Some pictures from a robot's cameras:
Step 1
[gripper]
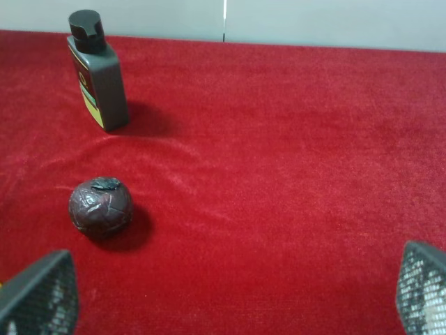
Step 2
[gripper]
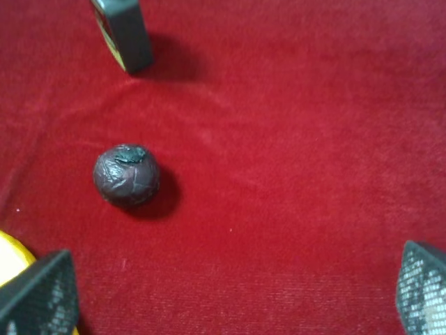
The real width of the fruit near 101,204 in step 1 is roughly 0.056 m.
